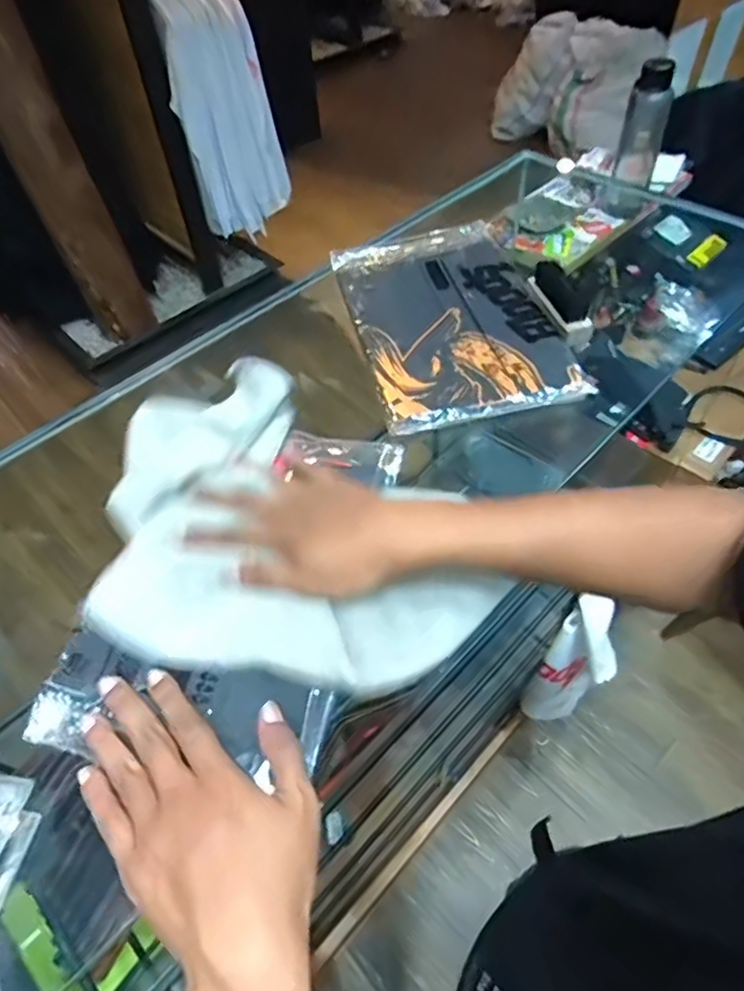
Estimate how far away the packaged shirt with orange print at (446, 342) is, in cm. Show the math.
Edge pixels: (332, 256), (593, 392)
Real size ~ 31.1 cm
Size in pixels = sqrt((593 - 332)**2 + (392 - 256)**2) = 294 px
Focal length ~ 590 px
Depth = focal length * real size / size in pixels = 590 * 31.1 / 294 = 62.4 cm
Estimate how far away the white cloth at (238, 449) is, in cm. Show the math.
Edge pixels: (139, 405), (432, 670)
Real size ~ 30.2 cm
Size in pixels = sqrt((432 - 139)**2 + (670 - 405)**2) = 395 px
Depth = focal length * real size / size in pixels = 590 * 30.2 / 395 = 45.1 cm
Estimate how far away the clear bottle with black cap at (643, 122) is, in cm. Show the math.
Edge pixels: (661, 58), (630, 184)
Real size ~ 21.9 cm
Size in pixels = sqrt((661 - 630)**2 + (184 - 58)**2) = 130 px
Depth = focal length * real size / size in pixels = 590 * 21.9 / 130 = 99.4 cm
